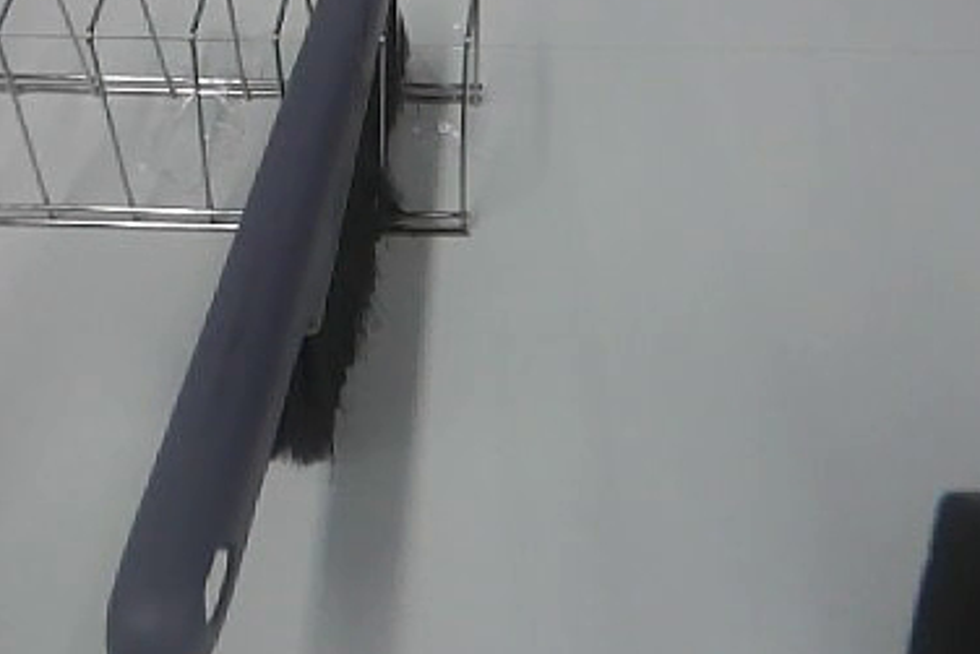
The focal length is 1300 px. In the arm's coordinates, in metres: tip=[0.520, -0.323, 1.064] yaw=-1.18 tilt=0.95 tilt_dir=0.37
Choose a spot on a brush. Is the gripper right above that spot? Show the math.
Brush: at (285, 324)
Spot straight below the gripper: below the picture
Gap right in the picture ~ -0.031 m
Gap up in the picture ~ 0.165 m
Picture right, in the arm's axes = (cos(yaw), sin(yaw)) = (cos(-1.18), sin(-1.18)) = (0.381, -0.925)
Picture up, in the arm's axes = (-sin(yaw), cos(yaw)) = (0.925, 0.381)
Move = gap right * picture right + gap up * picture up = -0.031 * (0.381, -0.925) + 0.165 * (0.925, 0.381) = (0.141, 0.092) m
New position = tip + move = (0.520, -0.323) + (0.141, 0.092) = (0.661, -0.231) m
Length of the move = sqrt(0.141**2 + 0.092**2) = 0.168 m
Lined up (within 0.02 m)? 0.168 >= 0.02, so no
